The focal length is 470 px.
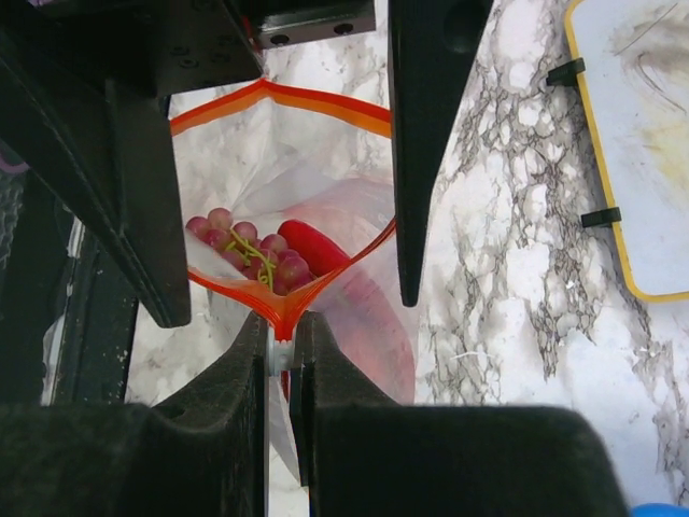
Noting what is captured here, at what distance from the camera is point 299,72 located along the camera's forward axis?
46.7 cm

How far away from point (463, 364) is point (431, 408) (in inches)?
16.27

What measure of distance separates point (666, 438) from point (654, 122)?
0.28 meters

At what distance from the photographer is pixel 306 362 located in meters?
0.10

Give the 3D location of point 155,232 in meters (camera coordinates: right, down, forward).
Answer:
(-0.057, -0.008, 0.137)

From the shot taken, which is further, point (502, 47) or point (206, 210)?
point (502, 47)

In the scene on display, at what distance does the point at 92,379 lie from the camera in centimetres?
39.8

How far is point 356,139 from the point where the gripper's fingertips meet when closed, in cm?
33.9

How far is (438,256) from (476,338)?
0.267ft

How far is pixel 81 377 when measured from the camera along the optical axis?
0.40 metres

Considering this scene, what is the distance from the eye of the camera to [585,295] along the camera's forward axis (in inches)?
17.55

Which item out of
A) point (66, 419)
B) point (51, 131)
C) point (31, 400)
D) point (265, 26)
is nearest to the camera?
point (66, 419)

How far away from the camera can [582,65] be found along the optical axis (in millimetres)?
448

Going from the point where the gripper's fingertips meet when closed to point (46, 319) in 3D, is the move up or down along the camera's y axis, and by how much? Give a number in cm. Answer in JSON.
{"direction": "down", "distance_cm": 3.6}

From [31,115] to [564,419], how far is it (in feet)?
0.37

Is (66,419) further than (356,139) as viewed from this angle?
No

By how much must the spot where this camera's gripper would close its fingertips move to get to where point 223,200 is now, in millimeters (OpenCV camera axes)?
(-98, -74, 288)

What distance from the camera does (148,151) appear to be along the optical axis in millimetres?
138

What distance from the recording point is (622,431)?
0.42 m

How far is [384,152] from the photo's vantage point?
1.499ft

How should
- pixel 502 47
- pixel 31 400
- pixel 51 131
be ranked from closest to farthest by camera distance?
pixel 51 131 → pixel 31 400 → pixel 502 47

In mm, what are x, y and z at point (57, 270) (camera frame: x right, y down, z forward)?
(-265, 11, 410)

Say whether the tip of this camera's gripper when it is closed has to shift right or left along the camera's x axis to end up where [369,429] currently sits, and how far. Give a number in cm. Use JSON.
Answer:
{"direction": "right", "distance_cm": 1.9}

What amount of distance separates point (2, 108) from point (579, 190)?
47.7 cm

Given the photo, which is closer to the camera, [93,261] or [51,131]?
[51,131]

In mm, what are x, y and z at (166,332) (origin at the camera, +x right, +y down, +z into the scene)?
(-162, 67, 410)

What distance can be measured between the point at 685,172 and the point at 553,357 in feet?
0.61
